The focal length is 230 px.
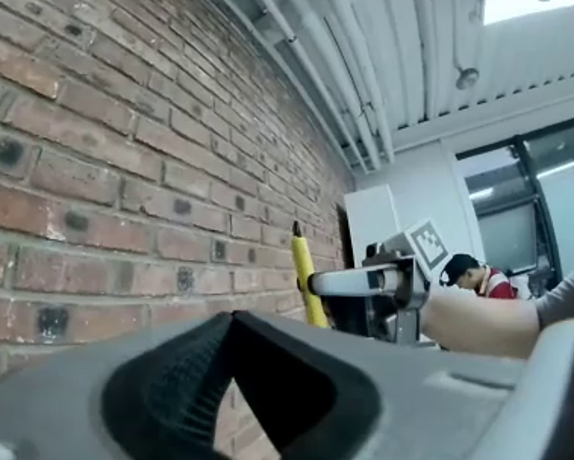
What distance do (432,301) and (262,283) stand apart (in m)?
0.369

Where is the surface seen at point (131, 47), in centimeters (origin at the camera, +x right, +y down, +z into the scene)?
(-27.3, -33.9, 27.8)

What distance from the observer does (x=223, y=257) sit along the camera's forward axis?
441 millimetres

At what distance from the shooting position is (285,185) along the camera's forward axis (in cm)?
78.2

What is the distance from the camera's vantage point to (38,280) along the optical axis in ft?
0.508

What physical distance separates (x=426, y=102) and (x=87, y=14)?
2740 mm

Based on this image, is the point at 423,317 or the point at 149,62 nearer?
the point at 423,317

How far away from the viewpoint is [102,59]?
0.228 meters

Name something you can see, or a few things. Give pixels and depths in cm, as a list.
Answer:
- knife [305, 276]: 26.4 cm

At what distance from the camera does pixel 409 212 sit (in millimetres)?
2348

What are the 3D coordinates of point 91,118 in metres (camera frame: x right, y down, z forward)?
(-0.265, -0.153, 0.220)

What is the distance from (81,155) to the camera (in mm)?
208

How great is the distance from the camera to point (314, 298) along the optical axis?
0.854 feet

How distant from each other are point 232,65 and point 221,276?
2.120 ft

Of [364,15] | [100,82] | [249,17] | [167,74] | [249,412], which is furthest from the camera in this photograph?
[364,15]

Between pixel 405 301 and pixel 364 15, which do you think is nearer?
pixel 405 301

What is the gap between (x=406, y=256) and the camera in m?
0.268

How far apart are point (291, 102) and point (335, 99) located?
2.429ft
